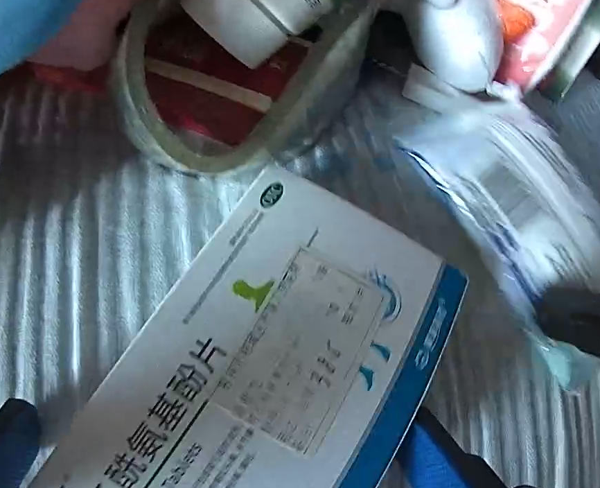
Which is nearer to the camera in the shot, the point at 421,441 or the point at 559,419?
the point at 421,441

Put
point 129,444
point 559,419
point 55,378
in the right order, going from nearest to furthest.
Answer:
point 129,444 → point 55,378 → point 559,419

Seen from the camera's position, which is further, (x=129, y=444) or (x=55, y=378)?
(x=55, y=378)

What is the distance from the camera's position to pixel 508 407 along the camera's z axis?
0.12 m

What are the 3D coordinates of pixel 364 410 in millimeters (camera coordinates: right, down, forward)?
(16, 38, 93)

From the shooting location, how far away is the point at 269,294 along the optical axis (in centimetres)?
10.1

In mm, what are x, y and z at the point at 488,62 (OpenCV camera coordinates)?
(70, -64, 133)

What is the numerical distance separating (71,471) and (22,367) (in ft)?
0.15

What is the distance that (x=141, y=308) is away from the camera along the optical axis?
118mm

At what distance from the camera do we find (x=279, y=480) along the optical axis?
0.272 feet

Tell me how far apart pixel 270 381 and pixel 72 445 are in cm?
4.8

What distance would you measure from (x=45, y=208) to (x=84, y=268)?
0.095 ft

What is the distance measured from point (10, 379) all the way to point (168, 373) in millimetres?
57

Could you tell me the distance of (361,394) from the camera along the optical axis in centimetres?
9.5

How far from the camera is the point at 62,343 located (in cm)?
10.8

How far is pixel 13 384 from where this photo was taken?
10.0 cm

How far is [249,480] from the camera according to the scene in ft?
0.27

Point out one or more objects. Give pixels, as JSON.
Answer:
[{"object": "white packet", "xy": [513, 203]}]
